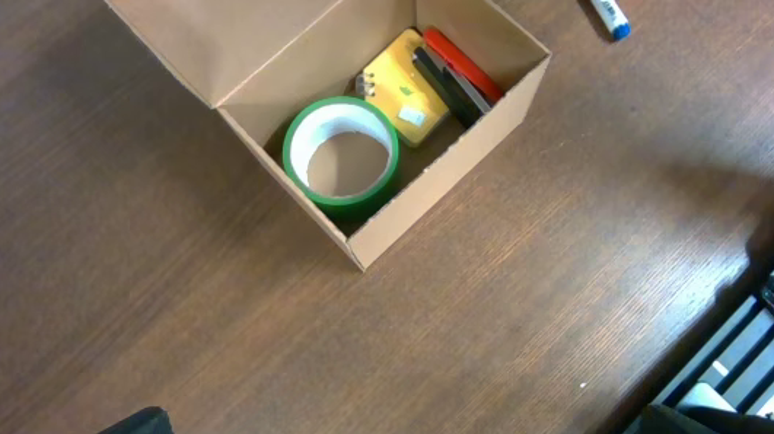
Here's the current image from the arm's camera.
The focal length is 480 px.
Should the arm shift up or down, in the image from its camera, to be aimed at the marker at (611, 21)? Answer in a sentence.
To be aimed dead at the marker at (611, 21), I should move in my camera view up.
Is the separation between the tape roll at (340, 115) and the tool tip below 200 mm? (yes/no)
No.
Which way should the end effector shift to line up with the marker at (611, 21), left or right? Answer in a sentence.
To bring the tool in line with the marker at (611, 21), nudge it right.
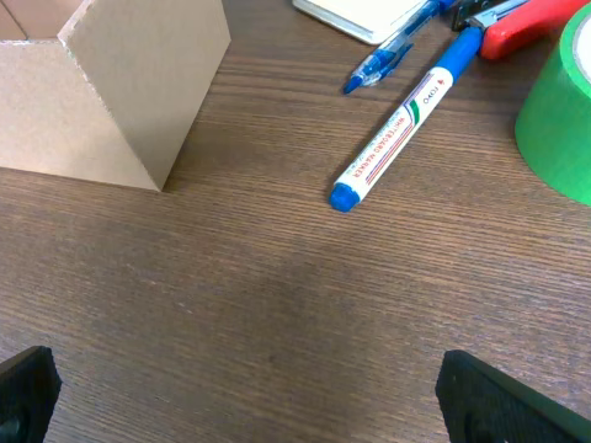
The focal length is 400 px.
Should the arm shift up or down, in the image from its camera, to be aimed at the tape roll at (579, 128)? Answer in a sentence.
To be aimed dead at the tape roll at (579, 128), I should move in my camera view up.
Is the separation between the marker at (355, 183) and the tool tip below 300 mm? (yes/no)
Yes.
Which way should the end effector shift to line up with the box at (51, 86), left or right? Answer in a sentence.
To bring the tool in line with the box at (51, 86), nudge it left.
